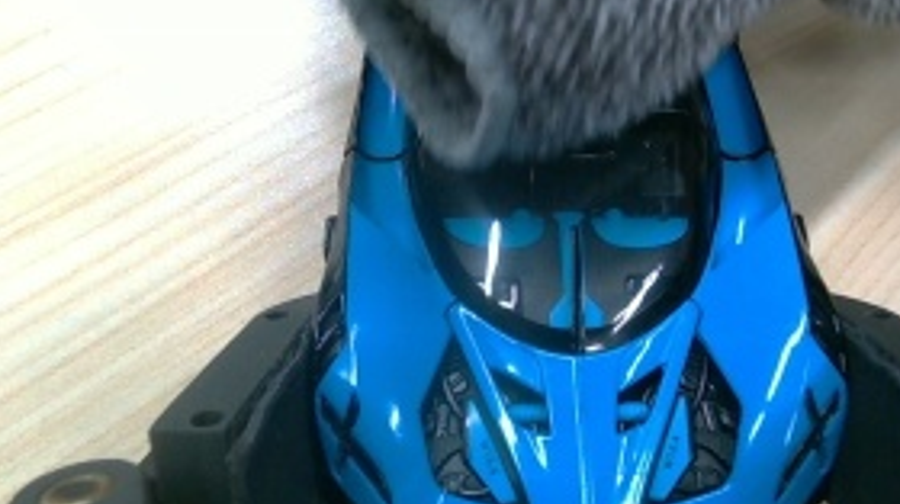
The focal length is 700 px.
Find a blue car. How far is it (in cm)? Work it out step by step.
Position in the image: (580, 364)
Endpoints: (316, 363), (839, 340)
Apparent span = sqrt((839 - 316)^2 + (363 - 340)^2) = 524 px
True span: about 5.9 cm
Depth = focal length * true span / apparent span = 700 * 5.9 / 524 = 7.9 cm
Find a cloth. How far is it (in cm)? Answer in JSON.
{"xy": [541, 17], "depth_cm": 8.7}
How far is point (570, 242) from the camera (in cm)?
8.4
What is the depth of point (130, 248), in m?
0.123
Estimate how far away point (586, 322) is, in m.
0.080
